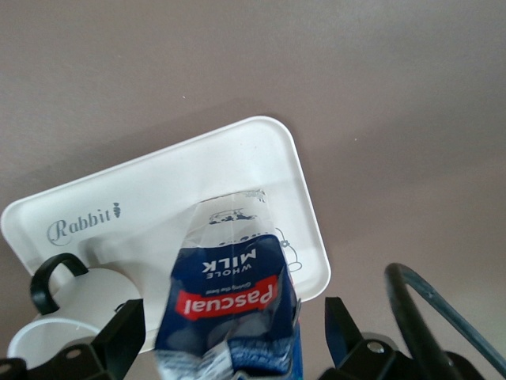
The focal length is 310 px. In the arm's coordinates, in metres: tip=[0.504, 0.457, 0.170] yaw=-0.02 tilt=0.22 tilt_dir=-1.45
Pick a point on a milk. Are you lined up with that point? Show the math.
Milk: pixel (230, 294)
Going straight down, the gripper lands at: (234, 302)
Error right in the picture ≈ -0.002 m
Error up in the picture ≈ 0.009 m
Picture right, in the arm's axes = (cos(yaw), sin(yaw)) = (cos(-0.02), sin(-0.02)) = (1.000, -0.020)
Picture up, in the arm's axes = (-sin(yaw), cos(yaw)) = (0.020, 1.000)
Move = error right × picture right + error up × picture up = -0.002 × (1.000, -0.020) + 0.009 × (0.020, 1.000) = (-0.002, 0.009) m
Goal = tip + move = (0.504, 0.457) + (-0.002, 0.009) = (0.502, 0.466) m
Distance to move = √((-0.002)² + 0.009²) = 0.009 m
Lined up (within 0.02 m)? 0.009 < 0.02, so yes
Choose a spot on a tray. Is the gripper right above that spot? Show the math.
Tray: pixel (238, 158)
Going straight down, the gripper lands at: (234, 302)
Error right in the picture ≈ 0.002 m
Error up in the picture ≈ 0.042 m
Picture right, in the arm's axes = (cos(yaw), sin(yaw)) = (cos(-0.02), sin(-0.02)) = (1.000, -0.020)
Picture up, in the arm's axes = (-sin(yaw), cos(yaw)) = (0.020, 1.000)
Move = error right × picture right + error up × picture up = 0.002 × (1.000, -0.020) + 0.042 × (0.020, 1.000) = (0.003, 0.042) m
Goal = tip + move = (0.504, 0.457) + (0.003, 0.042) = (0.507, 0.499) m
Distance to move = √(0.003² + 0.042²) = 0.042 m
Lined up (within 0.02 m)? 0.042 ≥ 0.02, so no
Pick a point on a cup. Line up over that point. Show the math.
Cup: pixel (80, 309)
Going straight down, the gripper lands at: (234, 302)
Error right in the picture ≈ -0.141 m
Error up in the picture ≈ -0.075 m
Picture right, in the arm's axes = (cos(yaw), sin(yaw)) = (cos(-0.02), sin(-0.02)) = (1.000, -0.020)
Picture up, in the arm's axes = (-sin(yaw), cos(yaw)) = (0.020, 1.000)
Move = error right × picture right + error up × picture up = -0.141 × (1.000, -0.020) + (-0.075) × (0.020, 1.000) = (-0.142, -0.072) m
Goal = tip + move = (0.504, 0.457) + (-0.142, -0.072) = (0.362, 0.385) m
Distance to move = √((-0.142)² + (-0.072)²) = 0.159 m
Lined up to begin with (within 0.02 m)? 0.159 ≥ 0.02, so no
